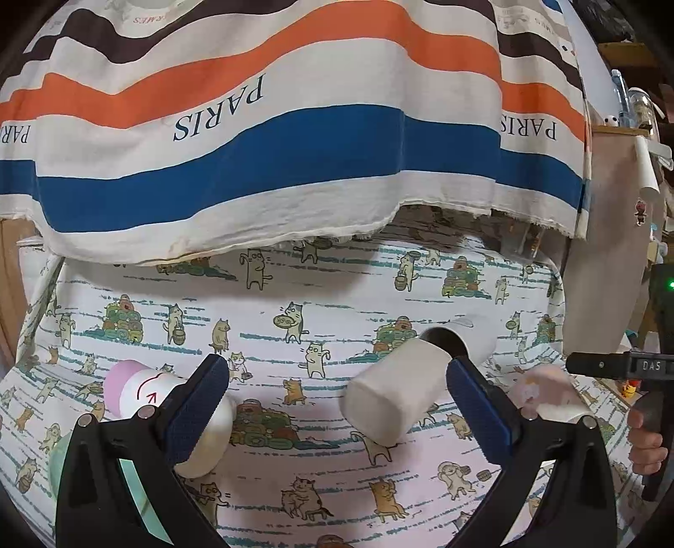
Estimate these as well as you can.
In camera coordinates, point (x=330, y=233) has a depth of 209 millimetres.
Of point (x=553, y=305) and point (x=373, y=347), the one with the larger depth is point (x=553, y=305).
The distance between the lens and point (x=404, y=409) is 182 millimetres.
The direct distance between point (x=404, y=409) and point (x=373, y=347) works out to 161 millimetres.
